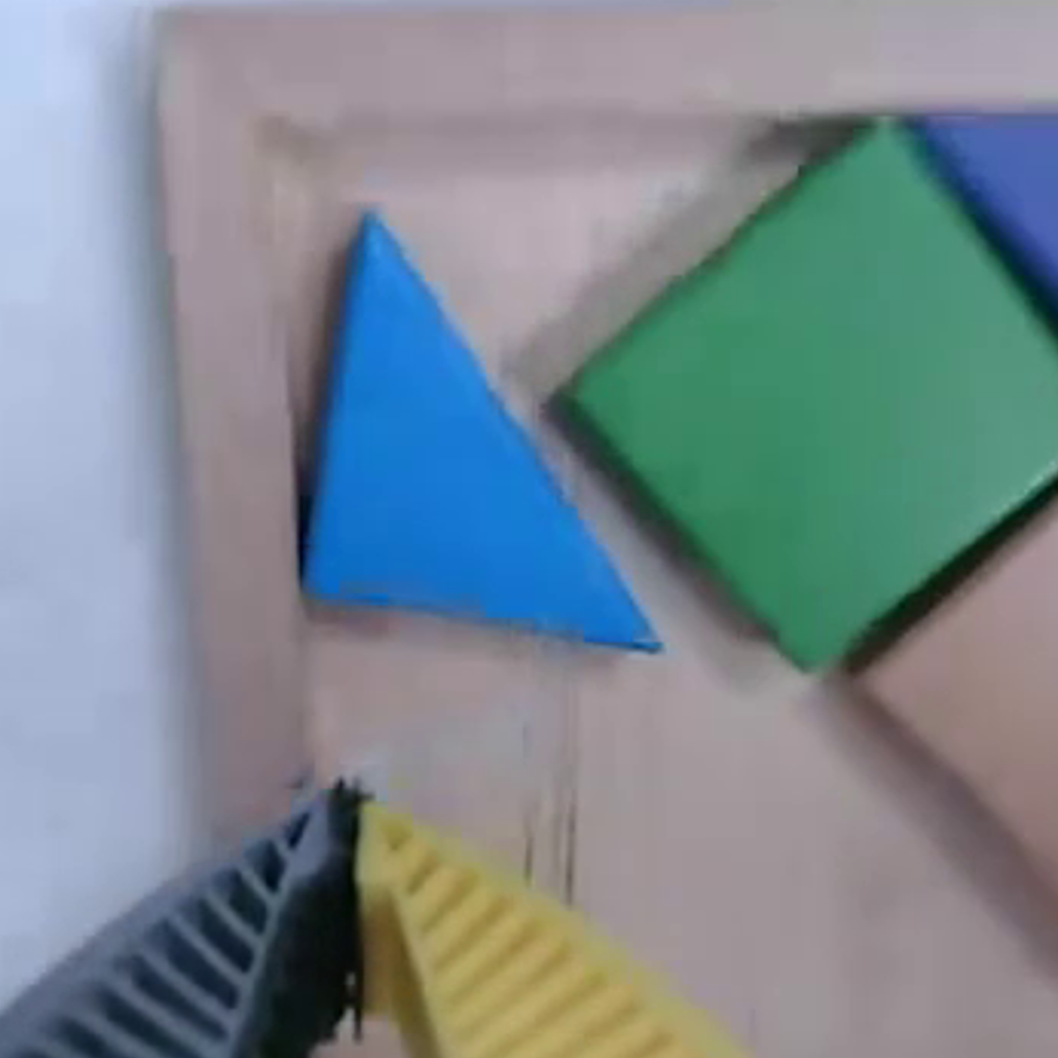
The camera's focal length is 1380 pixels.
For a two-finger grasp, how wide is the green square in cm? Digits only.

3.6

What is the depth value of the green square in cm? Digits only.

12.1

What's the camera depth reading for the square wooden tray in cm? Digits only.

12.7

